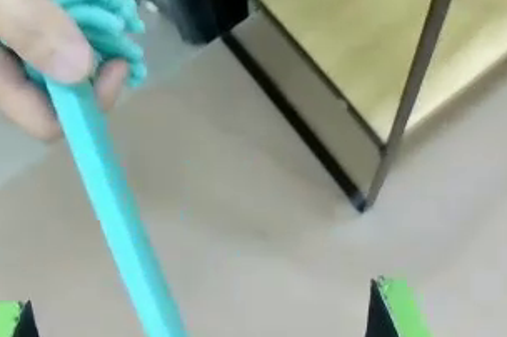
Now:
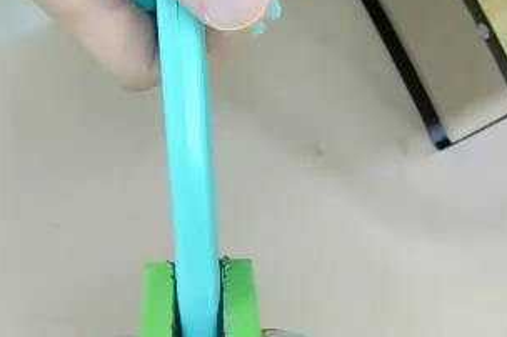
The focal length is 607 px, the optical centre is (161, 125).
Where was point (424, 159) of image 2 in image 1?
[351, 222]
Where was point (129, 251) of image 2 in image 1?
out of view
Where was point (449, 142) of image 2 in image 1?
[366, 204]
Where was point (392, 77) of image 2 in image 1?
[311, 162]
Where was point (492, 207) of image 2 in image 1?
[419, 250]
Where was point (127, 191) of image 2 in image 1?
[108, 295]
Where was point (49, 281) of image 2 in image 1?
out of view
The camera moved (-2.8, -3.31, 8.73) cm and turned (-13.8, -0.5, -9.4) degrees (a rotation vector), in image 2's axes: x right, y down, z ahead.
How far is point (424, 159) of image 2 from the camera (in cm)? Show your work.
In image 1: (351, 222)
Lens distortion: too large to triangulate
Estimated depth: about 38.3 cm
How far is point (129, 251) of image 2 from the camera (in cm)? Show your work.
In image 1: out of view, so can't triangulate
Estimated depth: about 41.3 cm
